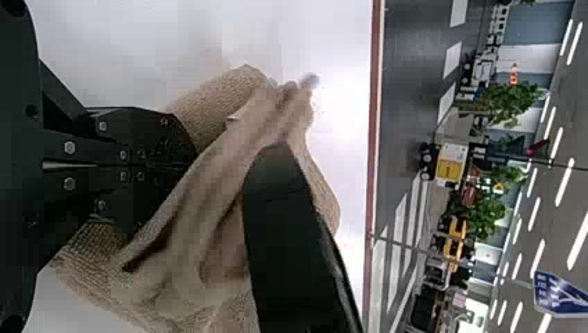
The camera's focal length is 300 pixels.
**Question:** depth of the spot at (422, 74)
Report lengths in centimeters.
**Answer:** About 382.0 centimeters.

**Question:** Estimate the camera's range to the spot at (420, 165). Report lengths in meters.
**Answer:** It's about 4.869 meters away.

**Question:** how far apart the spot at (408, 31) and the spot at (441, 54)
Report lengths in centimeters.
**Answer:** 177.8 centimeters or so.

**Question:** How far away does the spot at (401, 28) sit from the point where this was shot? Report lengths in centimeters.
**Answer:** That's 295.8 centimeters.

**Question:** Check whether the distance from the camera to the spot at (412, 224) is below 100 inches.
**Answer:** No.

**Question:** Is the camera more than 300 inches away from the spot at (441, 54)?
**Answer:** No.

